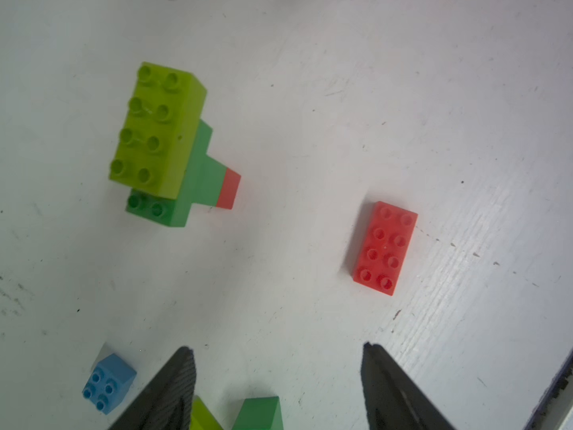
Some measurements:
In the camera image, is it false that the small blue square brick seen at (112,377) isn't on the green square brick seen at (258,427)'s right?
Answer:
no
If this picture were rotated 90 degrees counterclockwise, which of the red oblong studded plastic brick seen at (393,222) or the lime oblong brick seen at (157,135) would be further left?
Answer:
the lime oblong brick
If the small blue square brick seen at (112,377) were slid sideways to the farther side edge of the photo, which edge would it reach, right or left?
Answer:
right
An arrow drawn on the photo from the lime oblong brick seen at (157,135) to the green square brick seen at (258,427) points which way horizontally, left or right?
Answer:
right
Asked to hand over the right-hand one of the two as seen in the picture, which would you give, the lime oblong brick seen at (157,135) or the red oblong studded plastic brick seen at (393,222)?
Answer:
the red oblong studded plastic brick
